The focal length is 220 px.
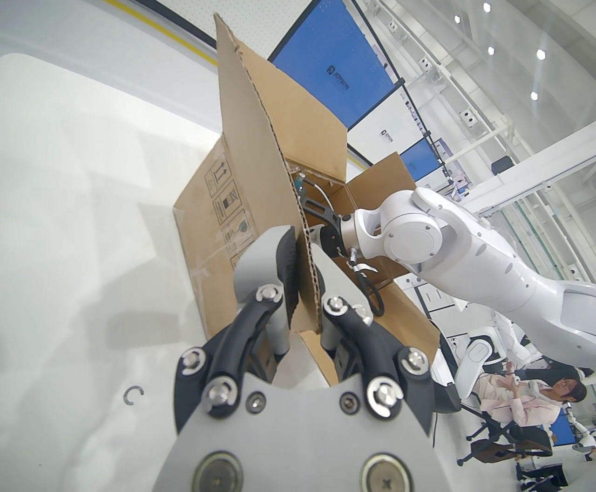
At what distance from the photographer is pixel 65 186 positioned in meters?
0.255

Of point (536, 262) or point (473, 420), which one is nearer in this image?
point (473, 420)

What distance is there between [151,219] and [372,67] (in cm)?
296.4

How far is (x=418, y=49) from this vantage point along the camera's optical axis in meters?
4.593

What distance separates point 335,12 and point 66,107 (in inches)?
97.59

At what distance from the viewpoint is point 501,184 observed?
4354 millimetres

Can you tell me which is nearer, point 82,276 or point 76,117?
point 82,276

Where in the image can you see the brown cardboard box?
(288, 116)

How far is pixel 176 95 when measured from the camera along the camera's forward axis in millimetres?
1347

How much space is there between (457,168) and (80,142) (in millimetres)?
6739

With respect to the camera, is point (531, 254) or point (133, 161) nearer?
point (133, 161)

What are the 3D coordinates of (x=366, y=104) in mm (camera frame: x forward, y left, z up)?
(2767, -792, 1796)

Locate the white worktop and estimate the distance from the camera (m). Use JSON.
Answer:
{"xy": [70, 140], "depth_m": 0.277}

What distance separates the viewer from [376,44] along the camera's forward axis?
214.1cm

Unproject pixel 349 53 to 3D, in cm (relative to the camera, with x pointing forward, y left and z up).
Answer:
(217.9, -46.4, 196.2)

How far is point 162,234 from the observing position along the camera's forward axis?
0.319 metres

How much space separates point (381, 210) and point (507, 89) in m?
7.051

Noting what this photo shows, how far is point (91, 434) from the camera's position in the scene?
184 mm

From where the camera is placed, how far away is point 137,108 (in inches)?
14.69
